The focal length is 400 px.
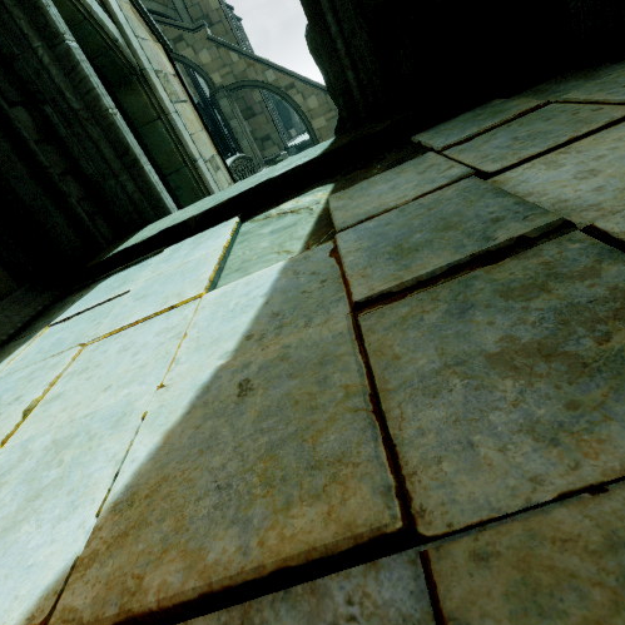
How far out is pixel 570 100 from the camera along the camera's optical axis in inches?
92.8

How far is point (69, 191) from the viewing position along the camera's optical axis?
4146 mm

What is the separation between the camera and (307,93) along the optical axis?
20.8 metres

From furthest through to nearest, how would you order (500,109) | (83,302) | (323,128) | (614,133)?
1. (323,128)
2. (83,302)
3. (500,109)
4. (614,133)

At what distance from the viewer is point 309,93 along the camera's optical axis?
20755 millimetres

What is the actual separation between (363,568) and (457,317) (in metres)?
0.71

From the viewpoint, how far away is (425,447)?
2.91 feet

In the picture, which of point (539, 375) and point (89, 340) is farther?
point (89, 340)

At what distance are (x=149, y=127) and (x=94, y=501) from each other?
7.89 metres

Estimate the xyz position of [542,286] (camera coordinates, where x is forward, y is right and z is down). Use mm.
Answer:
(1139, 668, -81)

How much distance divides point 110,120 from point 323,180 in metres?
2.59

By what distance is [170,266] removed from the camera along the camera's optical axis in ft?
10.3

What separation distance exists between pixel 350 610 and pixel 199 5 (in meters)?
28.8

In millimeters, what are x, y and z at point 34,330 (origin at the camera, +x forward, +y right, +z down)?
(3412, -2301, 127)

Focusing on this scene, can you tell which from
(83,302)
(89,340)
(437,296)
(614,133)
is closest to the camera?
(437,296)

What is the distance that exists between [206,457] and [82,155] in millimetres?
4414

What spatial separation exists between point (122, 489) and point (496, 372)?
3.40 ft

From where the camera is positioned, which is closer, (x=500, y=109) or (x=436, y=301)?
(x=436, y=301)

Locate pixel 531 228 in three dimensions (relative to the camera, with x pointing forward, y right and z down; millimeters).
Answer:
(1325, 748, -290)

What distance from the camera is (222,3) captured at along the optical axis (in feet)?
72.2

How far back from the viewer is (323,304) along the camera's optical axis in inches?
61.7

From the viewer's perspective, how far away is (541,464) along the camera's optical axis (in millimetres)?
753

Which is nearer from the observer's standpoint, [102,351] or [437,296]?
[437,296]
